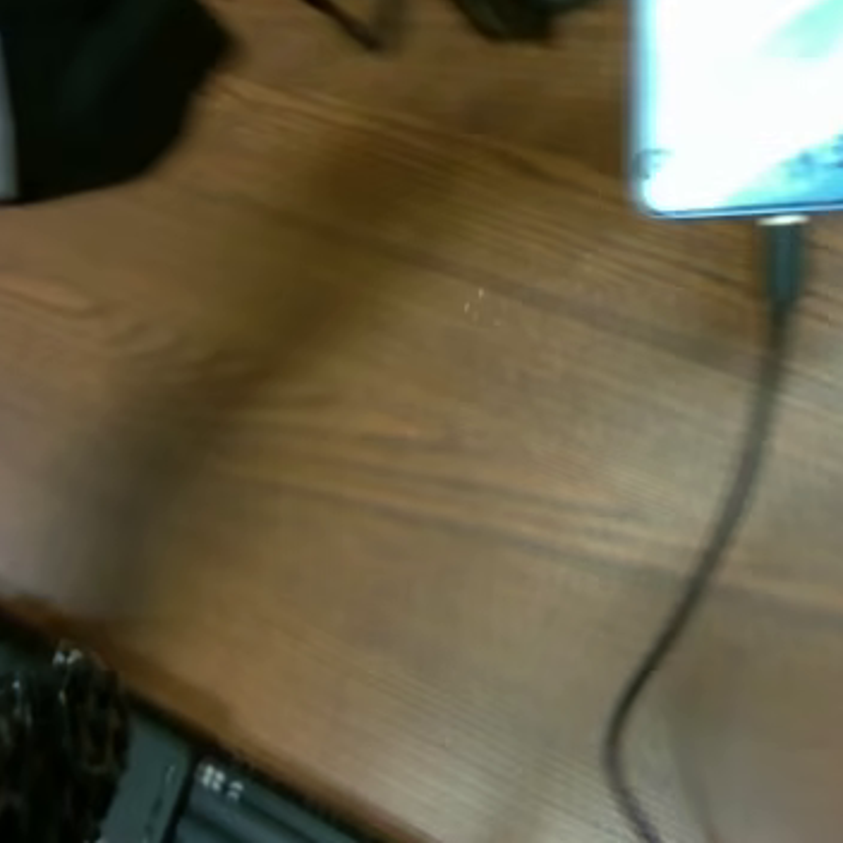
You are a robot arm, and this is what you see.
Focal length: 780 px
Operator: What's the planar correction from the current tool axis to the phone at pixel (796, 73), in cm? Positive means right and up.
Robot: 6.8, 6.7
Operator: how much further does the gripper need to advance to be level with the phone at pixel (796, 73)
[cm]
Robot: 13.6
